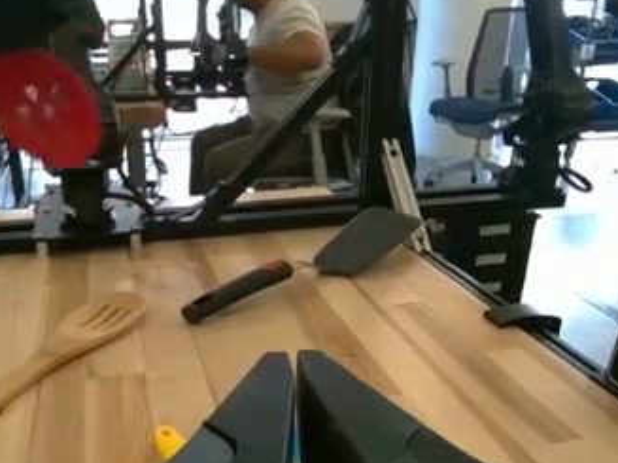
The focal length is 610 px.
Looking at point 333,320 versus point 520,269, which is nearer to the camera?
point 333,320

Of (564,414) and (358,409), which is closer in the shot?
(358,409)

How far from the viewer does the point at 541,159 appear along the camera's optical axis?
86.3 cm

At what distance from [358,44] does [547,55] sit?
0.258 metres

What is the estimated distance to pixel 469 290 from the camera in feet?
2.019

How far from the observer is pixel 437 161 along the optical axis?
12.741 feet

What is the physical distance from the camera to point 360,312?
56.0 cm

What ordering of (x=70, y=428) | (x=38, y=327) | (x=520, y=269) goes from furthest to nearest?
(x=520, y=269) → (x=38, y=327) → (x=70, y=428)

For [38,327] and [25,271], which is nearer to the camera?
[38,327]

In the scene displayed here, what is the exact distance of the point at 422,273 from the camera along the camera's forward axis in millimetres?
655

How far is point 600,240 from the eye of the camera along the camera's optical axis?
332.6 centimetres

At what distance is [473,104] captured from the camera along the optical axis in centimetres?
362.9

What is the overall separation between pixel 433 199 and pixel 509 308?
0.988 feet

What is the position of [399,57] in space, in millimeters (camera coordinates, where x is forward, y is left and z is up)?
(754, -104, 204)

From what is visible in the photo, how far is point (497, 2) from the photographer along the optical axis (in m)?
3.819

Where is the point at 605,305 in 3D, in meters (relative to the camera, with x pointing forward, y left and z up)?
(2.611, -1.194, -0.305)

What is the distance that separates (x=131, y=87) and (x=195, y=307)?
68.13 inches

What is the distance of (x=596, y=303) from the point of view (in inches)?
103.31

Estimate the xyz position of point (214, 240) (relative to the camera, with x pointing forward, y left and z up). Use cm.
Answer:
(73.3, 11.6, -1.2)

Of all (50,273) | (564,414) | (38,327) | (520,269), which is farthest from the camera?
(520,269)

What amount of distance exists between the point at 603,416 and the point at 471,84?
11.457 feet

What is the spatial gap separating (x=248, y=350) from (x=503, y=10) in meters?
3.593

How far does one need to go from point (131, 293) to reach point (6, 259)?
0.192 metres
